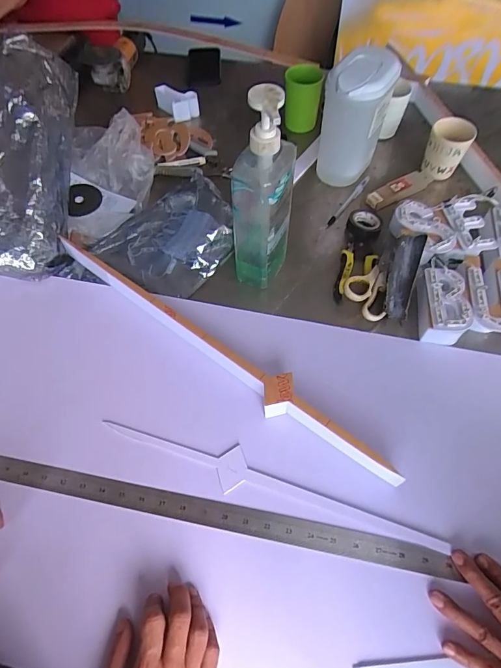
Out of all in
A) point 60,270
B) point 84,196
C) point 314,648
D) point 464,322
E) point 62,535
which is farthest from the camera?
point 84,196

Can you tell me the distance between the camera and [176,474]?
50.6 cm

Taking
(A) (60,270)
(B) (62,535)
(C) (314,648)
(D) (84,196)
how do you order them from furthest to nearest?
(D) (84,196) > (A) (60,270) > (B) (62,535) > (C) (314,648)

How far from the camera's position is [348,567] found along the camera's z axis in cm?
44.4

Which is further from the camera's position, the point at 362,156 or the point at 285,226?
the point at 362,156

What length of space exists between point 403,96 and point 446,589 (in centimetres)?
81.2

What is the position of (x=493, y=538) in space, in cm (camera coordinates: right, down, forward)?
(32.1, 27.0, 52.8)

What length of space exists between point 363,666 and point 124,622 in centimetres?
24.8

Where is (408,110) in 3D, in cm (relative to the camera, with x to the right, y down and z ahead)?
(33.8, -47.9, 85.7)

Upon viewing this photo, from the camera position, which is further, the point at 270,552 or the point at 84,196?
the point at 84,196

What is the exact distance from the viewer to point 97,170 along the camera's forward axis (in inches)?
30.32

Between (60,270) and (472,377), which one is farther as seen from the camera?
(60,270)

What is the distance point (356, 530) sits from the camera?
46.2cm

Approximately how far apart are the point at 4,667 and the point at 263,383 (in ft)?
1.311

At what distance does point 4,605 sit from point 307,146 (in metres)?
0.886

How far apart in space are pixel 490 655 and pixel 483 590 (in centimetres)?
5.4

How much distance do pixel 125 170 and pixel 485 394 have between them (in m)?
0.715

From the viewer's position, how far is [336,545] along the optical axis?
455mm

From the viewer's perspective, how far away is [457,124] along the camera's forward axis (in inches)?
27.88

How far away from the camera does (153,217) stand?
2.353 ft

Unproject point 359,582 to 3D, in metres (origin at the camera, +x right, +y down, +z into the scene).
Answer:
(0.119, 0.271, 0.437)

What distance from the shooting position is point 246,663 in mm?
408

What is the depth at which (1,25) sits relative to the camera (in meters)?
1.166
